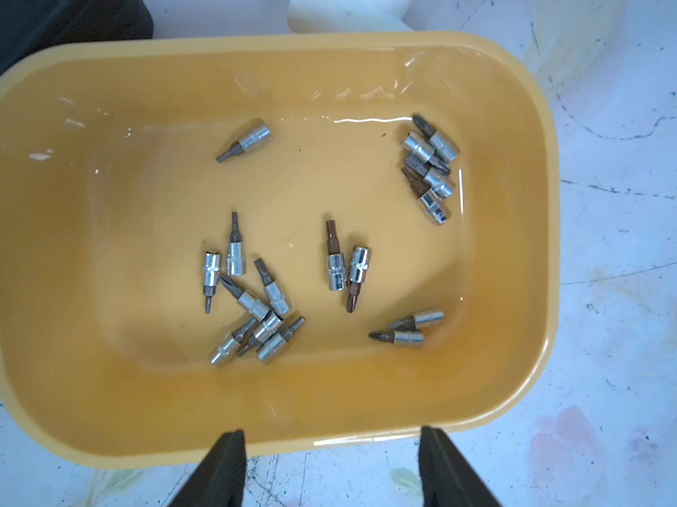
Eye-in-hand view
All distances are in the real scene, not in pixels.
Can you measure point (x=385, y=223) to point (x=108, y=431)? Tell me briefly.

Close to 0.17 meters.

Give me the depth of point (x=540, y=500). Tell me briefly.

That's 0.24 meters.

Answer this for the image: point (x=571, y=306) closer to the camera than point (x=108, y=431)? Reply YES or NO.

NO.

Let me know the depth of point (x=167, y=188). Tell me briefly.

0.20 meters from the camera.

